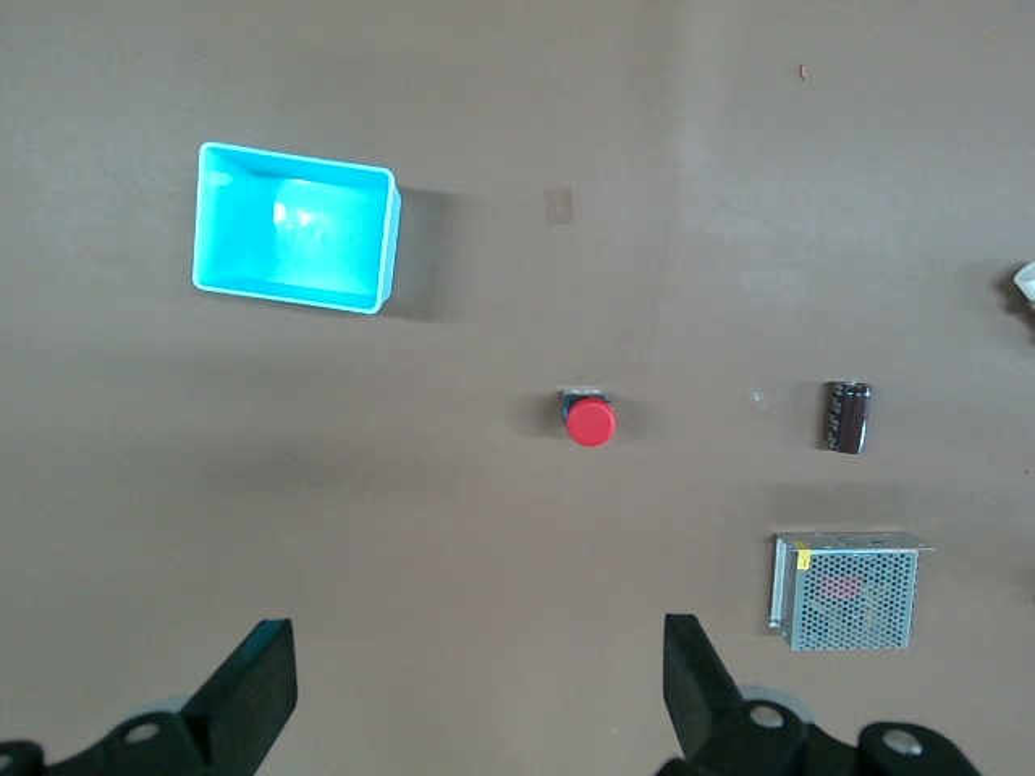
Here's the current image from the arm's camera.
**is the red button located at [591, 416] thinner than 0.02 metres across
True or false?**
false

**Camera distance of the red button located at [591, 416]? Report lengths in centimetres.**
49.4

